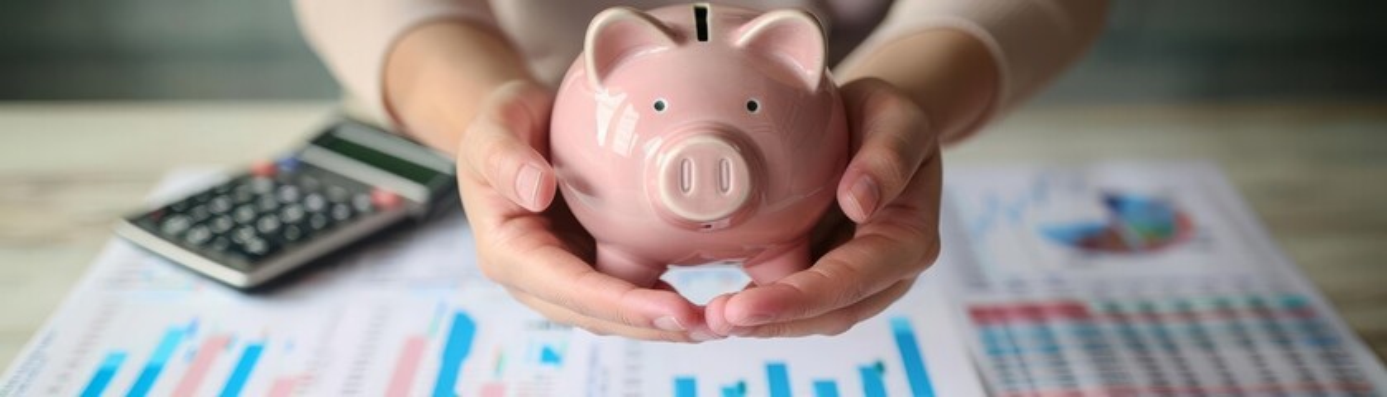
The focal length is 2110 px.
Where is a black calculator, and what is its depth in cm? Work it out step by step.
Position in the image: (298, 205)
Edges: (126, 239), (450, 162)
Size in pixels = sqrt((450 - 126)^2 + (239 - 162)^2) = 333 px
Actual size ≈ 15.0 cm
Distance = focal length * actual size / size in pixels = 2110 * 15.0 / 333 = 95.0 cm
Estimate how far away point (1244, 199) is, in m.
1.022
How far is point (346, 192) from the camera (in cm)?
96.5
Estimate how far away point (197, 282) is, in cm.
92.1
